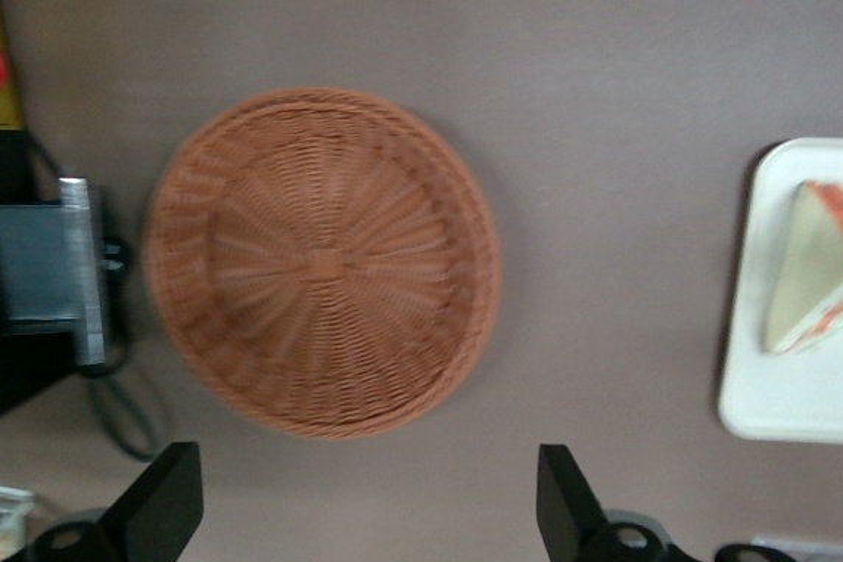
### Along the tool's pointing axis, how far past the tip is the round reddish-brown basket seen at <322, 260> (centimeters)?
34.8 cm

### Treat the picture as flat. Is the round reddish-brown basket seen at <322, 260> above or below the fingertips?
Above

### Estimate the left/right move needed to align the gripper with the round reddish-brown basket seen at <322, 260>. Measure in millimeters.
Left by 69 mm

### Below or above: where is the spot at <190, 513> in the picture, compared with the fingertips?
Below

